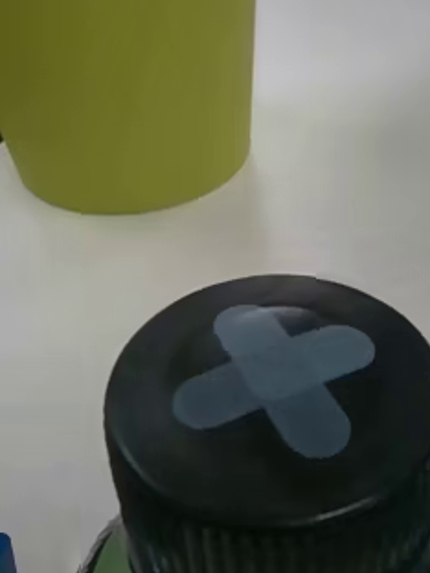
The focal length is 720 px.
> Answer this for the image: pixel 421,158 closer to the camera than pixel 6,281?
no
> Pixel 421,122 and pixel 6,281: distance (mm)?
302 millimetres
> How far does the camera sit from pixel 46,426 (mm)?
329 millimetres
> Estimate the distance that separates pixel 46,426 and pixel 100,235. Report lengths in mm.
144 millimetres
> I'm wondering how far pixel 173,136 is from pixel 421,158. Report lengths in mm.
167 millimetres
